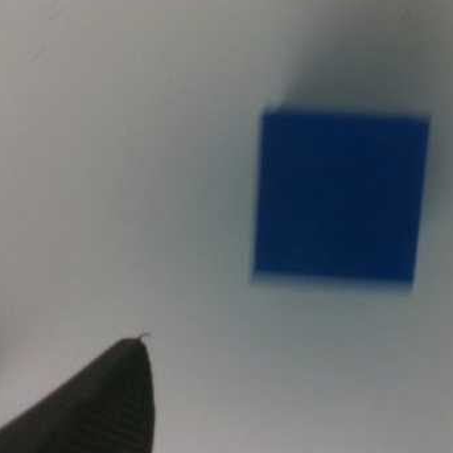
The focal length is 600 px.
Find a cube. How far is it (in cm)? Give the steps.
Location: (341, 198)
Edge pixels: (332, 280), (345, 111)
Apparent size = sqrt((345 - 332)^2 + (280 - 111)^2) = 169 px
Physical size: about 4.9 cm
Distance = focal length * physical size / apparent size = 600 * 4.9 / 169 = 17.4 cm
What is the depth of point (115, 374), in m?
0.10
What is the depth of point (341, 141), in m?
0.17
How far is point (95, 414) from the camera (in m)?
0.09
